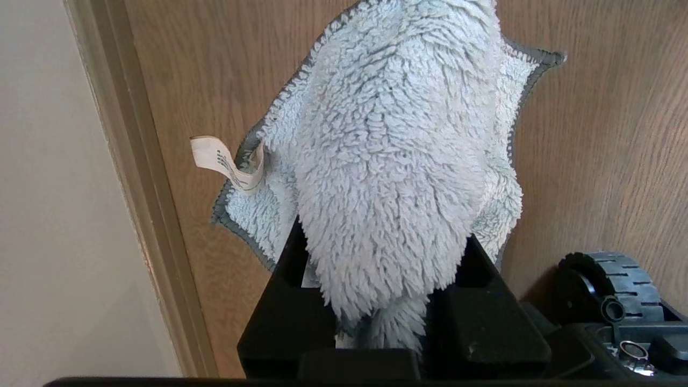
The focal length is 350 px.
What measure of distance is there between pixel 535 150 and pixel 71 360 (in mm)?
583

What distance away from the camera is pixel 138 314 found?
17.80 inches

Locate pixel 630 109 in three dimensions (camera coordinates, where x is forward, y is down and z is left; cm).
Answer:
(44.5, -11.5, -36.9)

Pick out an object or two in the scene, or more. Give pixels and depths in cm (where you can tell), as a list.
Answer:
- small white tag (225, 163)
- pale baseboard (140, 188): 43.0 cm

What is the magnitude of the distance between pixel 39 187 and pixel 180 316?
285mm

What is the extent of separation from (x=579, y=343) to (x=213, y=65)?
0.503m

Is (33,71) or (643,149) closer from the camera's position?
(33,71)

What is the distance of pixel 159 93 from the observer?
0.441m

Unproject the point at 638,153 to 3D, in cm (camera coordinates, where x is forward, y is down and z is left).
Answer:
(46.8, -6.2, -39.8)

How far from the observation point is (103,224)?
15.22 inches

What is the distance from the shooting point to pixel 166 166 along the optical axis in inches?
18.92

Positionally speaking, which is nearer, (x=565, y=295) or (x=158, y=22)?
(x=158, y=22)

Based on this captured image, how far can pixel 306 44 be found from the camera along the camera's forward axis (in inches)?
16.40

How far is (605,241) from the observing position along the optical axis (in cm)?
52.4

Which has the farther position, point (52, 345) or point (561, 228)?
point (561, 228)

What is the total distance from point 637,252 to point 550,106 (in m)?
0.285

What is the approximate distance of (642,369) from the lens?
33.1 cm

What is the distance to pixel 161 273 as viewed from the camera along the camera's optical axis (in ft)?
1.578
